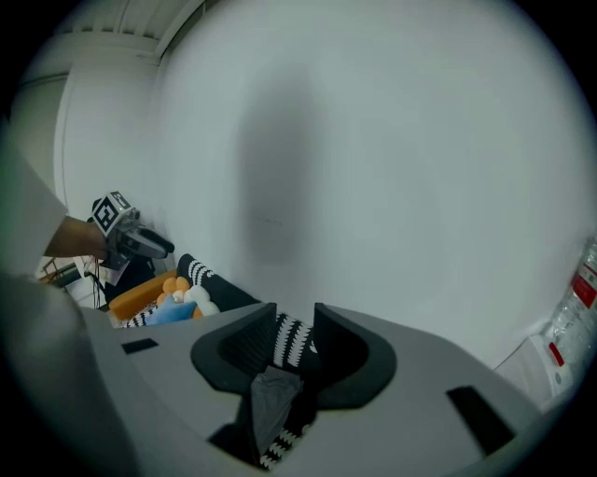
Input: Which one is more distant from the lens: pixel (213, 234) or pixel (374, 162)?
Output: Pixel (213, 234), I'd say.
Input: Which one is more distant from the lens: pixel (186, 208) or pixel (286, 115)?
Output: Pixel (186, 208), I'd say.
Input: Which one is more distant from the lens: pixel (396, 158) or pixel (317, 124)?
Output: Pixel (317, 124), I'd say.
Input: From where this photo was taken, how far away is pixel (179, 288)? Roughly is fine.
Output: The depth is 785 mm.
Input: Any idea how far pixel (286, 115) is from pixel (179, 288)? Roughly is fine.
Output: They're about 1152 mm apart.
